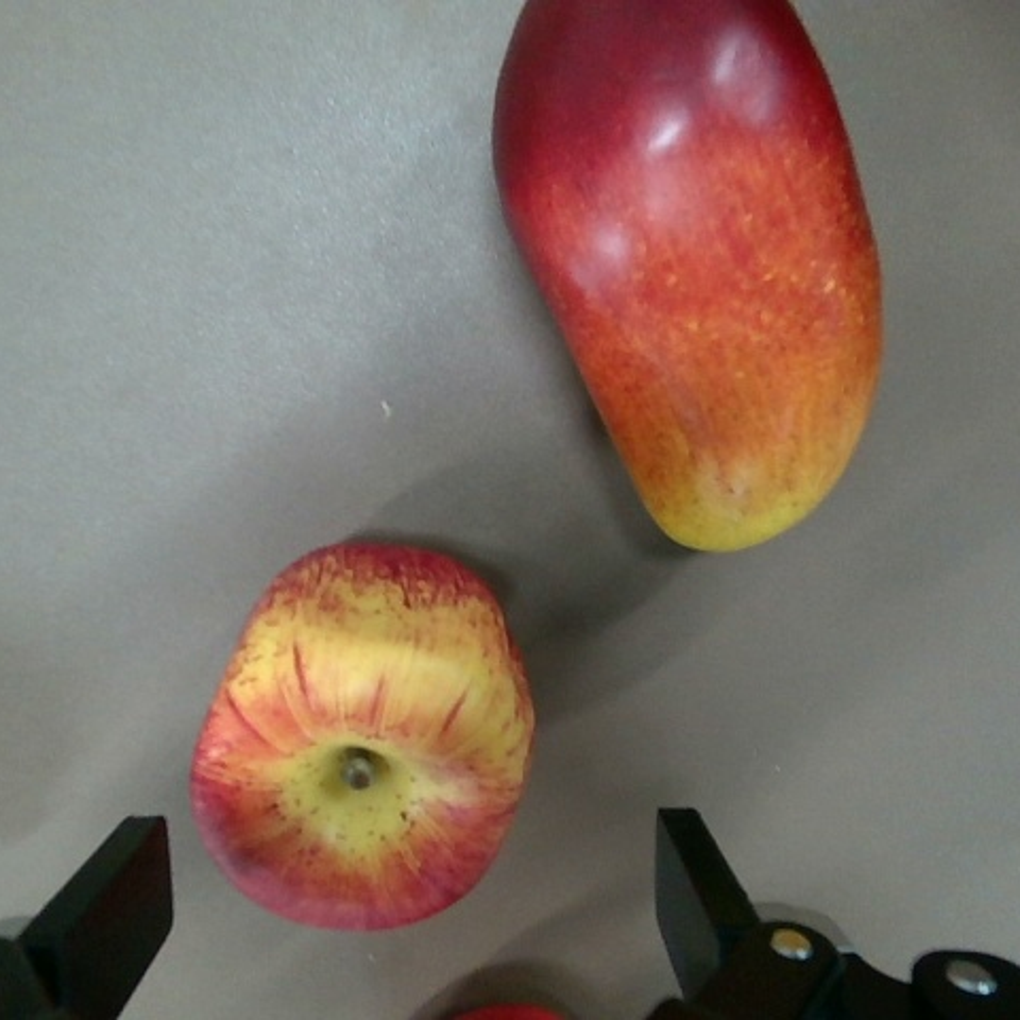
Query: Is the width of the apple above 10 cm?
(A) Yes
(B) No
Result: B
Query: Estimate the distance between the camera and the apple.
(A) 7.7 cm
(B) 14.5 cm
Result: B
